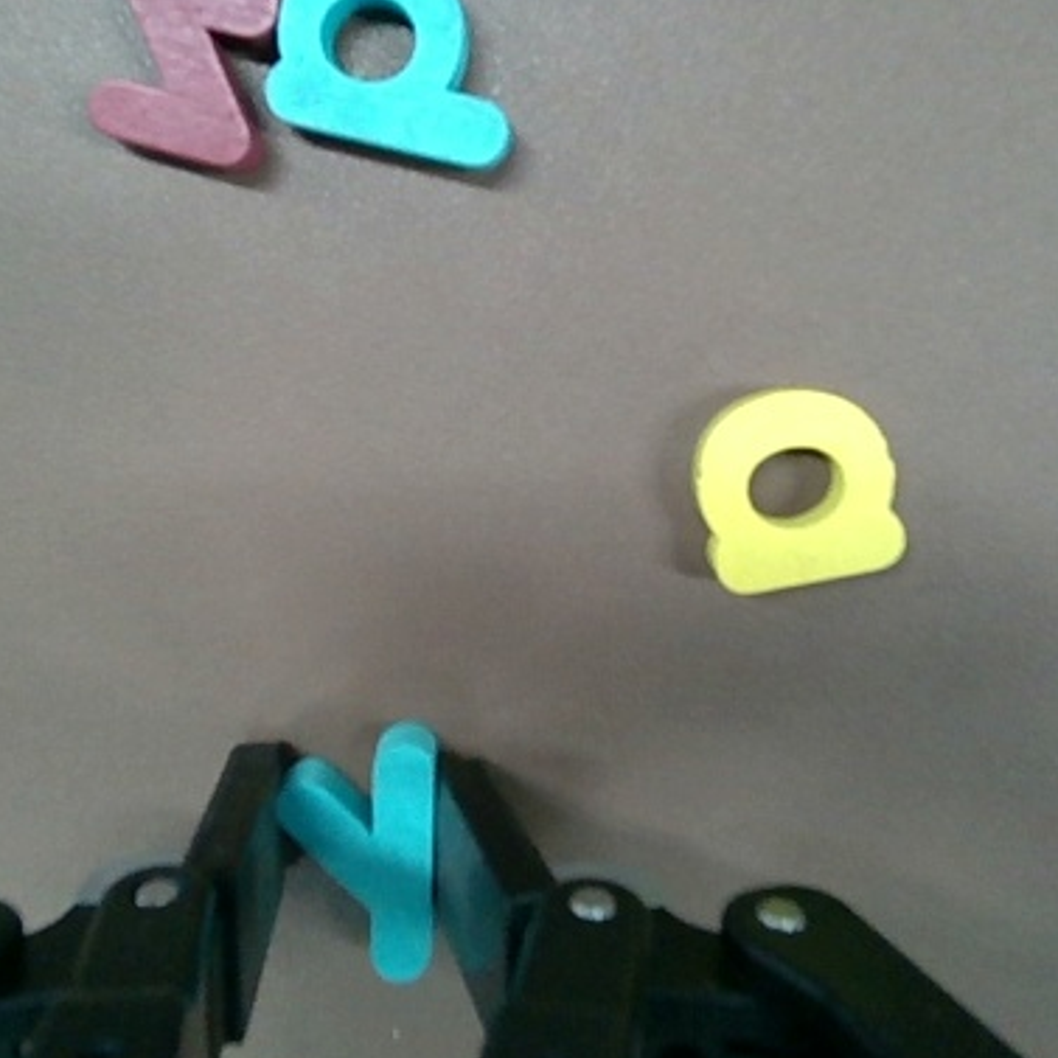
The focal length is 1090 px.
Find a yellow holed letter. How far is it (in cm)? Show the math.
Location: (851, 537)
Edge pixels: (701, 504), (894, 468)
Span in pixels = √((894 − 701)² + (504 − 468)²) = 196 px
True span ≈ 2.4 cm
Distance from the camera = focal length × true span / span in pixels = 1090 × 2.4 / 196 = 13.3 cm
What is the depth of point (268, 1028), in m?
0.16
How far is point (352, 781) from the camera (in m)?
0.15
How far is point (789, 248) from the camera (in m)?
0.14
